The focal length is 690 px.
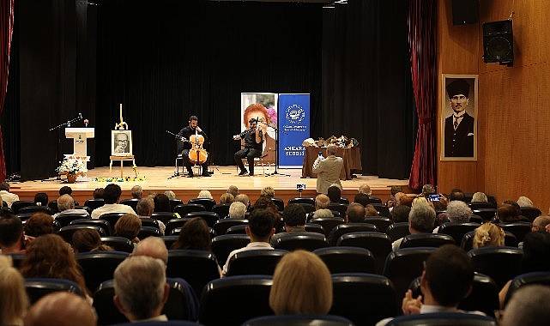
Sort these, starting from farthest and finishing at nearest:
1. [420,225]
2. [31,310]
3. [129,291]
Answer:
[420,225] → [129,291] → [31,310]

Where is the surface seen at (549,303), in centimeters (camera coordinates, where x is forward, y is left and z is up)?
(212, -84, -43)

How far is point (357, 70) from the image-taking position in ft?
61.0

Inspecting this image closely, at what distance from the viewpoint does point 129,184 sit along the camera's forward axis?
14422 mm

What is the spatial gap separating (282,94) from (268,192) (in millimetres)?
10771

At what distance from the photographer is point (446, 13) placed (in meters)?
12.7

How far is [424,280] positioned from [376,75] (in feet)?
49.3

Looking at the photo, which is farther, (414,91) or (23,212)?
(414,91)

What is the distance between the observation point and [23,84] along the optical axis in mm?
15180

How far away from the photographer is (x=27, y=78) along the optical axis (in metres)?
15.2

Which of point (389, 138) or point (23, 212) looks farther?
point (389, 138)

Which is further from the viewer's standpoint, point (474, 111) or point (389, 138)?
point (389, 138)

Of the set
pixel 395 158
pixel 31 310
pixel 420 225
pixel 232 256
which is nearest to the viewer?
pixel 31 310

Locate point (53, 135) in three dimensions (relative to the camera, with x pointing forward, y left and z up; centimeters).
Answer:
(1584, 505, 64)

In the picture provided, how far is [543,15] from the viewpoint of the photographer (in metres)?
10.8

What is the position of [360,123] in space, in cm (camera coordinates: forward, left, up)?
(1827, -226, 103)

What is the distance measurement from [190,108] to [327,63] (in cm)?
511

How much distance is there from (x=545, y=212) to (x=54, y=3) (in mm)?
11452

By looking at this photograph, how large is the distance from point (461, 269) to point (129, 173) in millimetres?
15799

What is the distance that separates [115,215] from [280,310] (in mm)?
4676

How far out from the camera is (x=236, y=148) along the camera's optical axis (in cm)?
2236

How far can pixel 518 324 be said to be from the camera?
2135 millimetres

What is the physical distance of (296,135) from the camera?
19938 mm
